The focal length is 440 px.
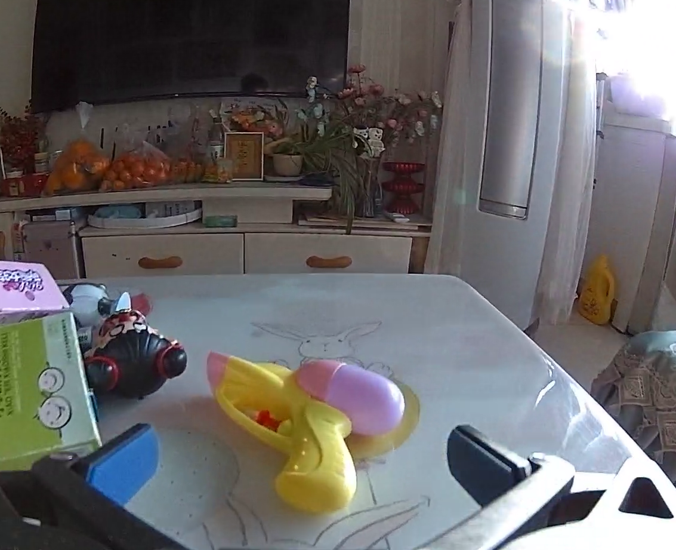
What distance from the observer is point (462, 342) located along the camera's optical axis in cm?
37.1

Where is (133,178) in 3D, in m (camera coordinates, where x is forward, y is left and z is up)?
(1.165, 0.580, 0.292)

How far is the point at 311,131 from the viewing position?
1444 mm

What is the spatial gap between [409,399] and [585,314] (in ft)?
5.503

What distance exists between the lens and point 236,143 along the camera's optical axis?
1334 mm

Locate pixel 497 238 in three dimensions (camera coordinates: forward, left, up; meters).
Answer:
(1.298, -0.487, 0.119)

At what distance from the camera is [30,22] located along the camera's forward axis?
3.766 ft

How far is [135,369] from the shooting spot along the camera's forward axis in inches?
9.63

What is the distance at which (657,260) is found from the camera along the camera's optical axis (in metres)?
1.354

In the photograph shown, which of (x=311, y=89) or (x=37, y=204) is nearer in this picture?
(x=37, y=204)

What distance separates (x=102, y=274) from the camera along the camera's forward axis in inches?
47.57

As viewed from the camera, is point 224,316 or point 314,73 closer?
point 224,316

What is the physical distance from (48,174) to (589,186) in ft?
5.414

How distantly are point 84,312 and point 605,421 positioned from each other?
1.284 feet

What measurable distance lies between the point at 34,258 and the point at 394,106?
1.262m

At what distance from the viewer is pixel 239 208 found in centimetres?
129.0

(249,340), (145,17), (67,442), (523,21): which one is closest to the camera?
(67,442)

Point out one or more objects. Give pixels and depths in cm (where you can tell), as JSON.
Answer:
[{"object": "green carton", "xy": [30, 384], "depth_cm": 17.1}, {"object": "TV cabinet", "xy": [188, 241], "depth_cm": 124.1}, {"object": "black-and-red toy", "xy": [137, 357], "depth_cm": 24.6}, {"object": "yellow toy water gun", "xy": [301, 426]}]
